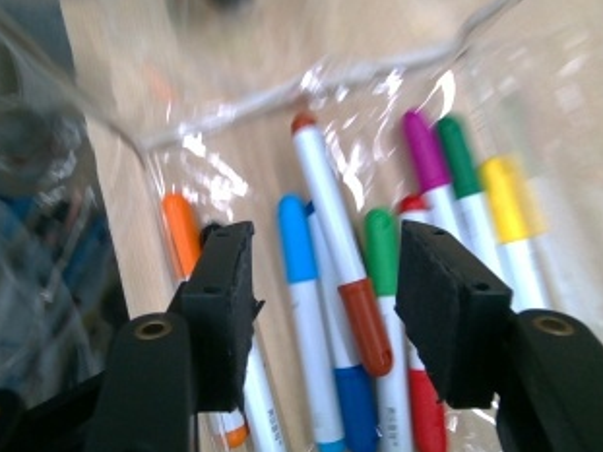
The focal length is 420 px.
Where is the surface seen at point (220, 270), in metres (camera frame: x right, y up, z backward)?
(-0.016, -0.009, -0.081)

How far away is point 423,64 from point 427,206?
0.088 meters

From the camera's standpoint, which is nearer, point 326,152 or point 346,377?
point 346,377

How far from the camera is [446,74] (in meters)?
0.249

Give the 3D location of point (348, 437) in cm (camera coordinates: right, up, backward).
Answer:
(2.3, -10.5, -20.9)

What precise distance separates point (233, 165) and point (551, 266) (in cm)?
18.5

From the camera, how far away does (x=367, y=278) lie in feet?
0.714

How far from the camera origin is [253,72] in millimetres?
249

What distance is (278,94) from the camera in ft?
0.794

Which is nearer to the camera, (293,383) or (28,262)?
(293,383)

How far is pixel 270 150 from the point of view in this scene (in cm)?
24.1

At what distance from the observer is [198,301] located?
73mm

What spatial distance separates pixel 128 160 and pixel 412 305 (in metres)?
0.197

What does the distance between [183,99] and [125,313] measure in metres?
0.127

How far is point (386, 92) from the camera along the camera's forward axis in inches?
9.72

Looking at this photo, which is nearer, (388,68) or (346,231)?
(346,231)

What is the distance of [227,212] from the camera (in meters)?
0.235

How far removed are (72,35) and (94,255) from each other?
0.438 ft

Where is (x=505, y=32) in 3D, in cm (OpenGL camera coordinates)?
(12.2, 11.7, -25.5)

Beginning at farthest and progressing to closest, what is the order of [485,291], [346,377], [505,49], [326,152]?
[505,49]
[326,152]
[346,377]
[485,291]

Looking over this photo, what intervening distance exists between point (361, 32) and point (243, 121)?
90 millimetres

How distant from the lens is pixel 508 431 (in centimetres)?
7.1

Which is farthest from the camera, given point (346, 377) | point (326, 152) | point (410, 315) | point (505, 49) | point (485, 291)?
point (505, 49)
